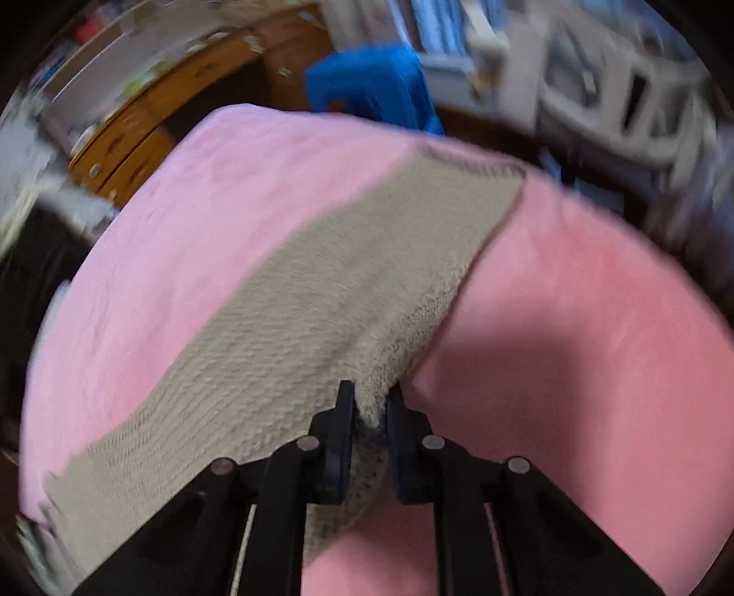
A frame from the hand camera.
Can you see a blue stool? Answer yes or no.

Yes.

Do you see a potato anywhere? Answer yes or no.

No.

